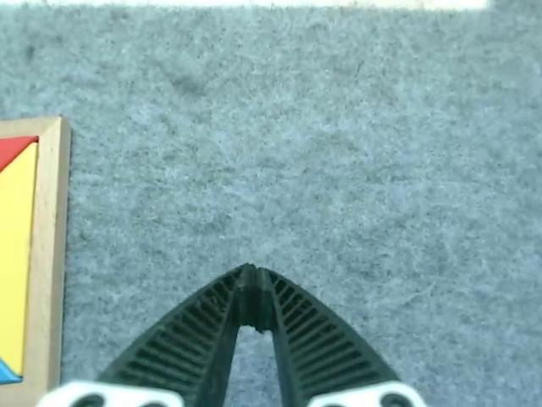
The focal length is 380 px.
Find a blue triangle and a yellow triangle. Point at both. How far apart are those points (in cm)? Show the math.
Blue triangle: pixel (8, 377), depth ≈ 14.0 cm
Yellow triangle: pixel (18, 177), depth ≈ 16.0 cm
Difference across the image ≈ 7.6 cm
Depth difference = 16.0 − 14.0 = 2.0 cm
Straight-line distance = √(difference across the image² + depth difference²) = √(7.6² + 2.0²) = 7.9 cm
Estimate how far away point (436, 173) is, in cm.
17.0
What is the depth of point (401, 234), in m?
0.162
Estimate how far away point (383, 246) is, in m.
0.160
